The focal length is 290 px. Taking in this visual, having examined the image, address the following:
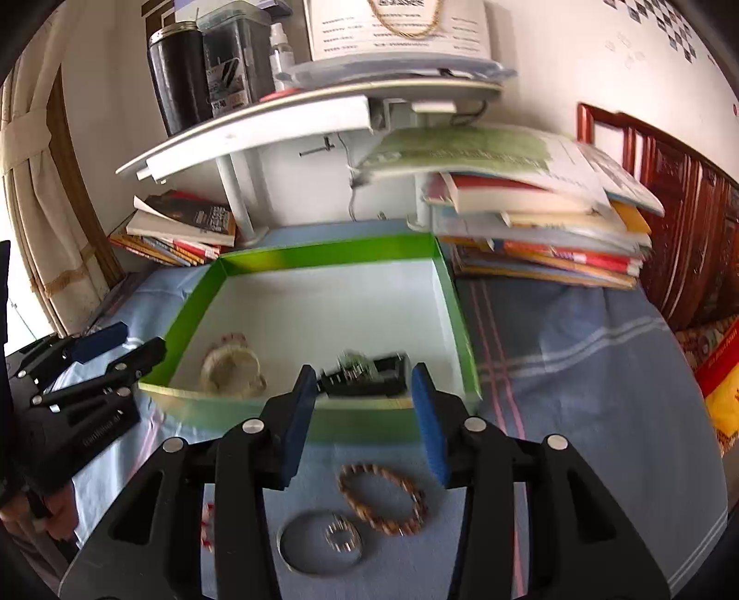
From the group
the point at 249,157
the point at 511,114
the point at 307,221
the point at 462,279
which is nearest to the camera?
the point at 462,279

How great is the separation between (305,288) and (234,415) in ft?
0.666

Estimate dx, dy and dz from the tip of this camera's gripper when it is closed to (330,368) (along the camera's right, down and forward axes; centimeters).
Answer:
(-3.6, 3.1, 14.4)

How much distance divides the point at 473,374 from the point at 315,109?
0.739ft

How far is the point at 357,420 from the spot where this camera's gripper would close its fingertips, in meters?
0.060

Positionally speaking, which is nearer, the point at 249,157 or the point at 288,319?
the point at 288,319

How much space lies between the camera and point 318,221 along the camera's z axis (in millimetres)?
573

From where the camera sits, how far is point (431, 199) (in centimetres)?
32.3

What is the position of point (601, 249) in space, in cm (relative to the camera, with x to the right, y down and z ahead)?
(28.5, -6.2, 25.2)

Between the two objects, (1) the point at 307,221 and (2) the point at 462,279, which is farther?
(1) the point at 307,221

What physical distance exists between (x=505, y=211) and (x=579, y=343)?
0.528 ft

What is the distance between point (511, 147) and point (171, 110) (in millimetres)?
397

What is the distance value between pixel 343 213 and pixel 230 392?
416 millimetres

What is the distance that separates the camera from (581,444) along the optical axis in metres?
0.166

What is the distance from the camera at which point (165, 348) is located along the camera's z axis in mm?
163

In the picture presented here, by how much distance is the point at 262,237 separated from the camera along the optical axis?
0.534 meters

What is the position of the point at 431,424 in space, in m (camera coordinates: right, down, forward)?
(0.021, 0.039, 0.081)

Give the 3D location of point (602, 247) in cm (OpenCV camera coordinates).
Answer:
(28.6, -6.4, 25.0)

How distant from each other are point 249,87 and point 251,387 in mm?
372

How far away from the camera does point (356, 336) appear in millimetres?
300

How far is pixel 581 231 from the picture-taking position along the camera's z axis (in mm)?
247

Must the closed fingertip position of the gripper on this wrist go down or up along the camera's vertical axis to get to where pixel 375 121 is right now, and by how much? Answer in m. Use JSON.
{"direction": "up", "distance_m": 0.179}

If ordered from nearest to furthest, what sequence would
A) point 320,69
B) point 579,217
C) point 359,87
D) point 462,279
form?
point 359,87 < point 320,69 < point 579,217 < point 462,279

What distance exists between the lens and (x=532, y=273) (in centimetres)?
31.0

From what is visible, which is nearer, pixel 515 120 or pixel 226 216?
pixel 515 120

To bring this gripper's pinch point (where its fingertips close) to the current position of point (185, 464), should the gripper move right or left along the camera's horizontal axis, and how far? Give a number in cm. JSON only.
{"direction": "left", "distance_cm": 4.9}

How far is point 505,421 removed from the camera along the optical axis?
7.87 inches
